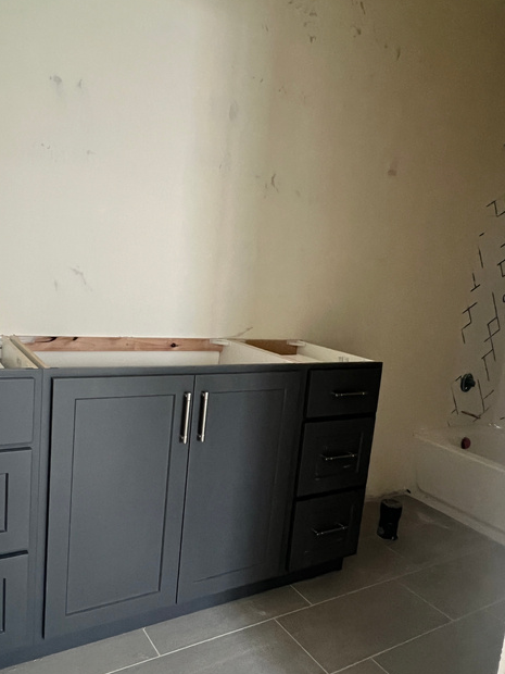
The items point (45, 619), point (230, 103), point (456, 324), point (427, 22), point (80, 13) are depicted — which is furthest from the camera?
point (456, 324)

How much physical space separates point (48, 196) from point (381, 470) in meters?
2.12

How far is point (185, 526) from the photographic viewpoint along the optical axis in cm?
180

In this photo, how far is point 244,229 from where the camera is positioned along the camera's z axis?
2370mm

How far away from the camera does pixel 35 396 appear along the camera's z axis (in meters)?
1.51

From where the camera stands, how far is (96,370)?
1590 millimetres

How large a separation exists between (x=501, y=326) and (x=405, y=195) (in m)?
1.09

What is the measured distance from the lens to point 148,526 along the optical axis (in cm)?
173

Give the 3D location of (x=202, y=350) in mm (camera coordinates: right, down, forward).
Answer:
(-203, 57, 2346)

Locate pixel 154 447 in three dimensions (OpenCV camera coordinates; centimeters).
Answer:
(-29, 33, 171)

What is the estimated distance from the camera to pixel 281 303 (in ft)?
8.31

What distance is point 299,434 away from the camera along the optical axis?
2.00m

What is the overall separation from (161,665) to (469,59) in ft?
9.67

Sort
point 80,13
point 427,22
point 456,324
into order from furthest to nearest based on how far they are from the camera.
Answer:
point 456,324 → point 427,22 → point 80,13

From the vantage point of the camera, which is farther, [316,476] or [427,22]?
[427,22]

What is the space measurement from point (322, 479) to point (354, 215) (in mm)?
1248

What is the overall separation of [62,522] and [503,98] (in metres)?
2.93

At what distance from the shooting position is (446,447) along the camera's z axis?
2979mm

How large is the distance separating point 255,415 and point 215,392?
0.60 feet

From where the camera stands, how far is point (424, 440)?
308 cm

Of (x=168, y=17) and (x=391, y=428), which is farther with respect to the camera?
(x=391, y=428)

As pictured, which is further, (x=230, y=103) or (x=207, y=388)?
(x=230, y=103)

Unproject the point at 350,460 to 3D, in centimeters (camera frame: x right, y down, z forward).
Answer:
(37, 47, 214)
